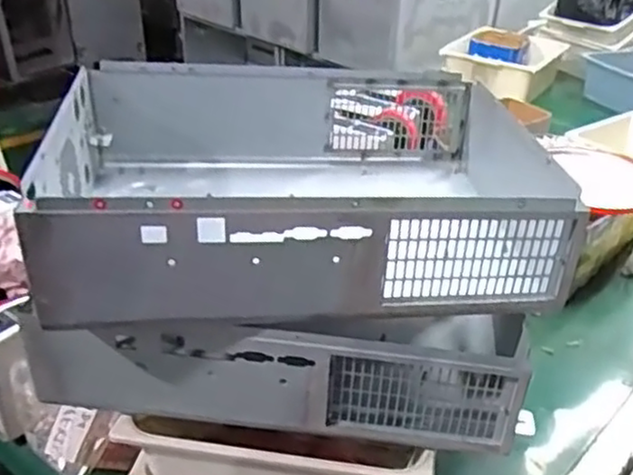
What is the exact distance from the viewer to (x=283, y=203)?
1.665 feet

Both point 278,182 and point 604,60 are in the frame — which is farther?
point 604,60

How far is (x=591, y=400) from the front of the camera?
2.885 feet

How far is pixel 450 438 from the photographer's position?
584 mm

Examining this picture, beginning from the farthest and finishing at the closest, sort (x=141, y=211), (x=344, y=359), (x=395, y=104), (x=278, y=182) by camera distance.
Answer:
(x=395, y=104)
(x=278, y=182)
(x=344, y=359)
(x=141, y=211)

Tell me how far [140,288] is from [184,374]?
0.10 metres

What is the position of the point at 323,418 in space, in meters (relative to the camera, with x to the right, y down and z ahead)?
(0.007, 0.156, 0.585)

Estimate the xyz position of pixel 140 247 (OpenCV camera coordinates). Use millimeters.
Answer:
(-121, 10, 505)

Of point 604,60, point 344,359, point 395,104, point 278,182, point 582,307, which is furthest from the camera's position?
point 604,60

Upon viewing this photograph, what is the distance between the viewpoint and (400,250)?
1.768 ft

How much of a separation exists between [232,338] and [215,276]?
6.8cm

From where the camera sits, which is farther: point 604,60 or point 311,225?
point 604,60

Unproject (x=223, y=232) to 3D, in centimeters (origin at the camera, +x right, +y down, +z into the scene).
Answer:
(-6.4, -0.1, 51.0)

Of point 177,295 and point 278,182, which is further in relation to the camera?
point 278,182

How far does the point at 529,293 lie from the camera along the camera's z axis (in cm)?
57.2

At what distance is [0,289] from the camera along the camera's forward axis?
835 mm

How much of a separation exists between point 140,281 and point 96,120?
12.07 inches

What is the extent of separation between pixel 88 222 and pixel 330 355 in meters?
0.21

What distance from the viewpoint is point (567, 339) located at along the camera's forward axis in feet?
3.22

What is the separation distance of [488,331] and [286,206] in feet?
1.11

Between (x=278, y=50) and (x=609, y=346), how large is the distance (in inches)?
59.24

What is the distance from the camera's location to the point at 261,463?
2.031ft

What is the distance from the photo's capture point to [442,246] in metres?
0.55
